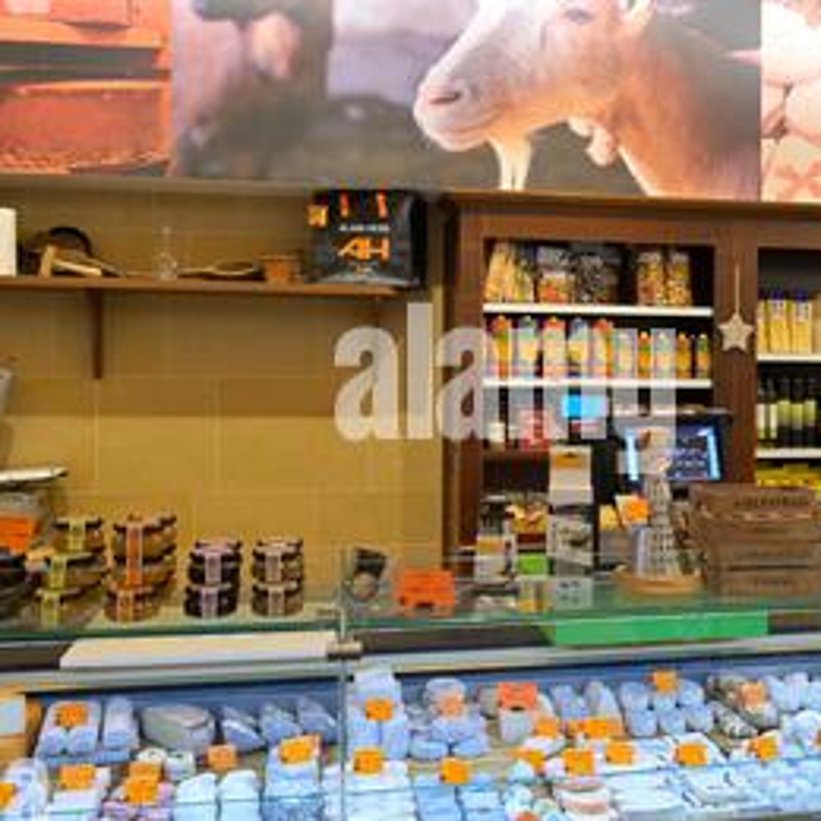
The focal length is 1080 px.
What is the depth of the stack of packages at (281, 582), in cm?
184.6
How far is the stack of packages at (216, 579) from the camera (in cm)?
180.4
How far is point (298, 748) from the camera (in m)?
1.979
